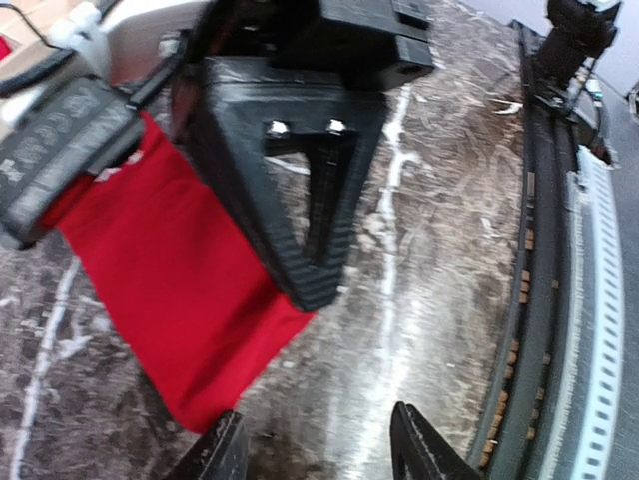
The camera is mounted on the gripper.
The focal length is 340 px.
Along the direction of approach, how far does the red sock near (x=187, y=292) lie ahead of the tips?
0.069 meters
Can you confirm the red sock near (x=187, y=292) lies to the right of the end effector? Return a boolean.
false
